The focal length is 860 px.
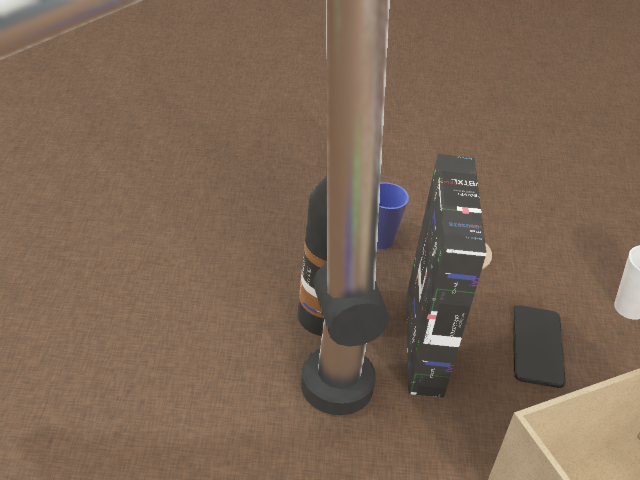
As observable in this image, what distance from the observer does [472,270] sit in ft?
3.513

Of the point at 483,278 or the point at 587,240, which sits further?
the point at 587,240

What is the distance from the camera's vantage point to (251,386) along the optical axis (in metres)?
1.224

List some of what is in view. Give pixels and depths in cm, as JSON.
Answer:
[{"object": "cup", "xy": [390, 216], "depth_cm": 140.7}, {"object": "phone", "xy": [538, 347], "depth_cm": 131.8}, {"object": "box", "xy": [444, 274], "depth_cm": 107.8}]

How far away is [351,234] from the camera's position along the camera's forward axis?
997mm

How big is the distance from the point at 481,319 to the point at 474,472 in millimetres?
286

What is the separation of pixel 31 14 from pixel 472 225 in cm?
59.0

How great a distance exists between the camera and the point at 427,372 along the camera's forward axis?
1.204m

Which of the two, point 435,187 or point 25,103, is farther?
point 25,103

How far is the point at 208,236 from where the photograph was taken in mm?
1452

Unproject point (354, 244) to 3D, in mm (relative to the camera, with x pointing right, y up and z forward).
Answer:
(40, -5, 1007)

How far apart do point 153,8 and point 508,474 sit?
1.422 m

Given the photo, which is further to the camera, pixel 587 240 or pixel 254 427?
pixel 587 240

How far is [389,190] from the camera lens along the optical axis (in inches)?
57.07

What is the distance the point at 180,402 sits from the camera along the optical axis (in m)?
1.193

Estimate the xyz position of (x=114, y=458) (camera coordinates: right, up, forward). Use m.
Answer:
(-0.267, -0.284, 1.118)

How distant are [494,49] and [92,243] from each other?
1092mm

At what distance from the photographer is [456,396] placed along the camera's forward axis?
1243mm
